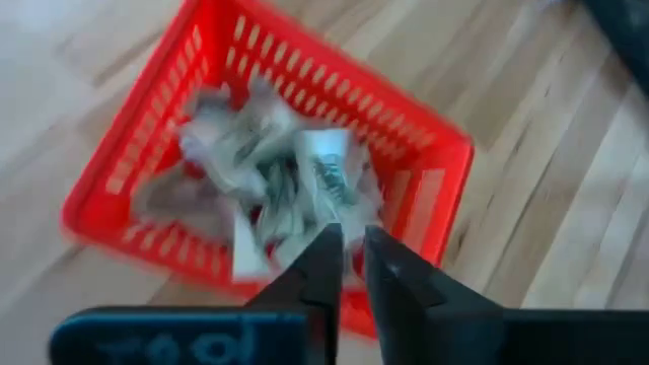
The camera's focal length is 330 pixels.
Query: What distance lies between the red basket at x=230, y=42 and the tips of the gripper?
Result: 0.115 m.
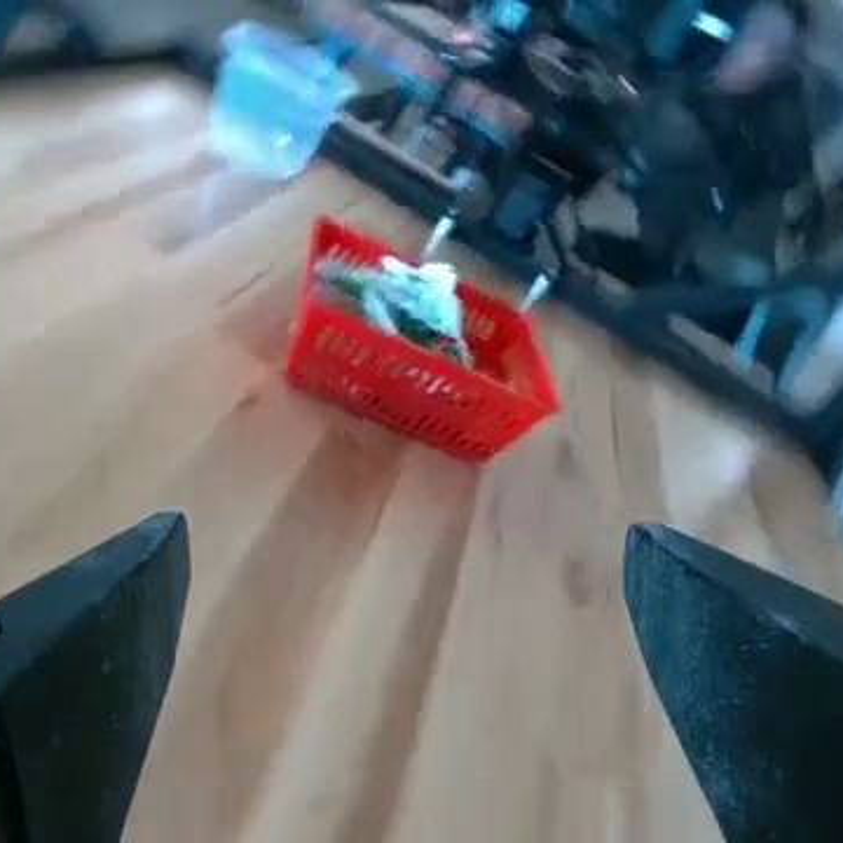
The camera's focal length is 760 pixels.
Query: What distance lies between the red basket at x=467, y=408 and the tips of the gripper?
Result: 0.303 m.
